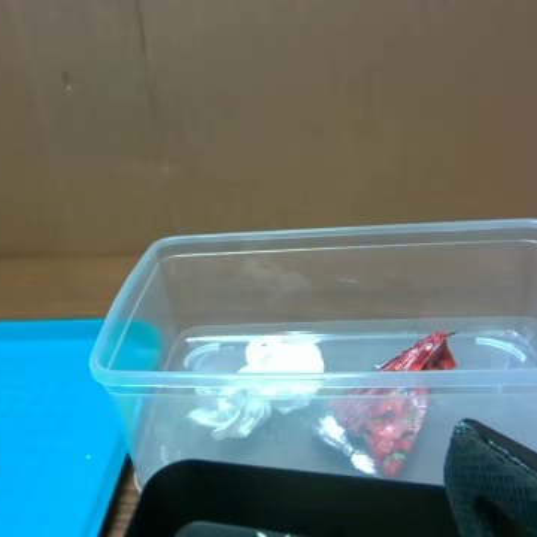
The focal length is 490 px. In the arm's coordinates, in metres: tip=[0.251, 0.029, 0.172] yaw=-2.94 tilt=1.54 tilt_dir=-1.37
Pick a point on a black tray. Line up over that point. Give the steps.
Black tray: at (337, 500)
Spot straight below the gripper: below the picture
Offset right in the picture ≈ 0.051 m
Offset up in the picture ≈ 0.105 m
Picture right, in the arm's axes = (cos(yaw), sin(yaw)) = (cos(-2.94), sin(-2.94)) = (-0.980, -0.200)
Picture up, in the arm's axes = (-sin(yaw), cos(yaw)) = (0.200, -0.980)
Move = offset right × picture right + offset up × picture up = 0.051 × (-0.980, -0.200) + 0.105 × (0.200, -0.980) = (-0.029, -0.113) m
Target = tip + move = (0.251, 0.029) + (-0.029, -0.113) = (0.222, -0.084) m
Distance to move = √((-0.029)² + (-0.113)²) = 0.117 m
Lined up before the move (within 0.02 m)? 0.117 ≥ 0.02, so no
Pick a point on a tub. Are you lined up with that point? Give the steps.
Tub: at (394, 322)
Spot straight below the gripper: below the picture
Offset right in the picture ≈ 0.142 m
Offset up in the picture ≈ 0.288 m
Picture right, in the arm's axes = (cos(yaw), sin(yaw)) = (cos(-2.94), sin(-2.94)) = (-0.980, -0.200)
Picture up, in the arm's axes = (-sin(yaw), cos(yaw)) = (0.200, -0.980)
Move = offset right × picture right + offset up × picture up = 0.142 × (-0.980, -0.200) + 0.288 × (0.200, -0.980) = (-0.082, -0.311) m
Target = tip + move = (0.251, 0.029) + (-0.082, -0.311) = (0.169, -0.282) m
Distance to move = √((-0.082)² + (-0.311)²) = 0.322 m
Lined up (within 0.02 m)? 0.322 ≥ 0.02, so no
